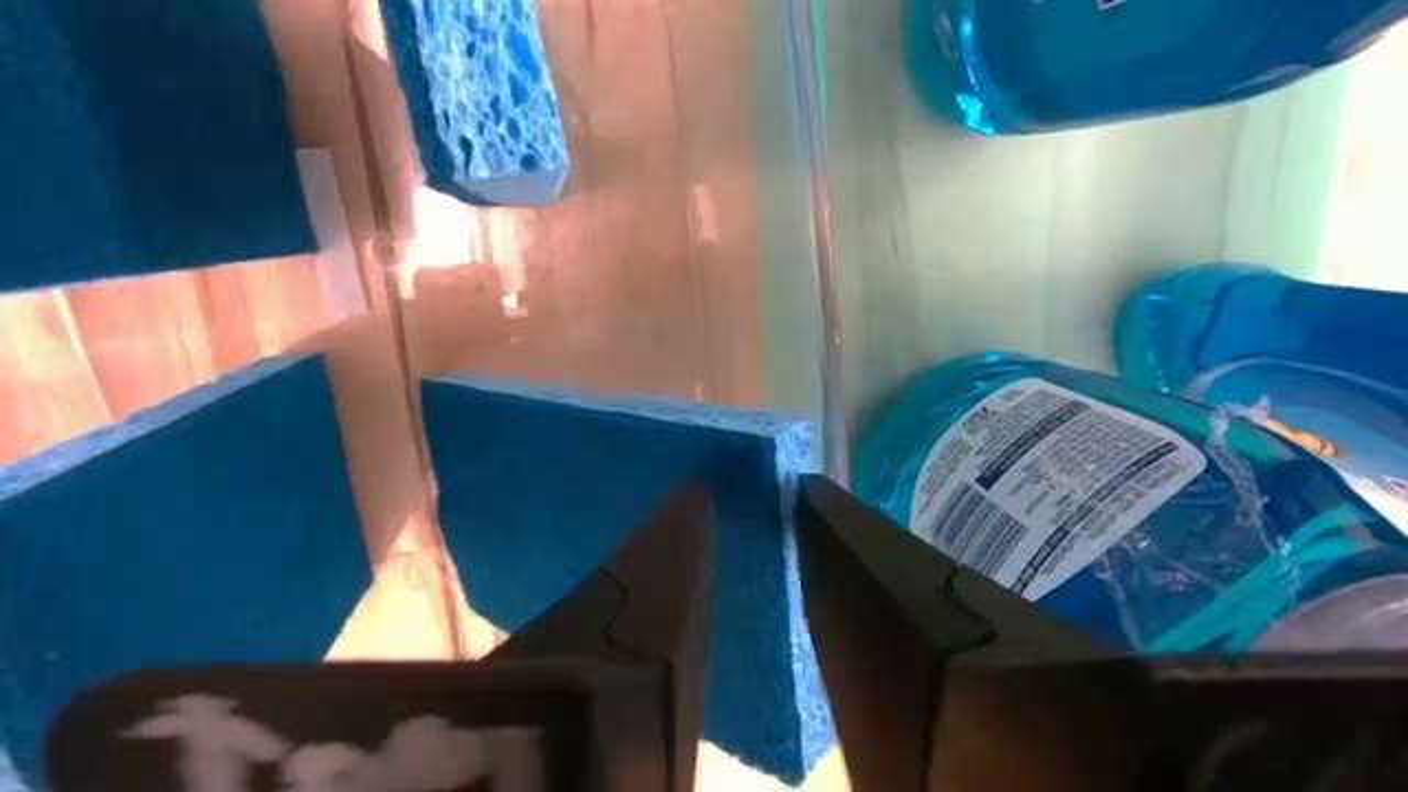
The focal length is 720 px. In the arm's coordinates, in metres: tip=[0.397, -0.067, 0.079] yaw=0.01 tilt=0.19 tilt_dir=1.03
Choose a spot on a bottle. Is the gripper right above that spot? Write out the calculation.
Bottle: at (1057, 529)
Where the gripper would land: (770, 513)
Error right in the picture ≈ 0.057 m
Error up in the picture ≈ -0.011 m
Picture right, in the arm's axes = (cos(yaw), sin(yaw)) = (cos(0.01), sin(0.01)) = (1.000, 0.010)
Picture up, in the arm's axes = (-sin(yaw), cos(yaw)) = (-0.010, 1.000)
Move = error right × picture right + error up × picture up = 0.057 × (1.000, 0.010) + (-0.011) × (-0.010, 1.000) = (0.057, -0.010) m
Target = tip + move = (0.397, -0.067) + (0.057, -0.010) = (0.454, -0.077) m
Distance to move = √(0.057² + (-0.010)²) = 0.058 m
Lined up (within 0.02 m)? 0.058 ≥ 0.02, so no
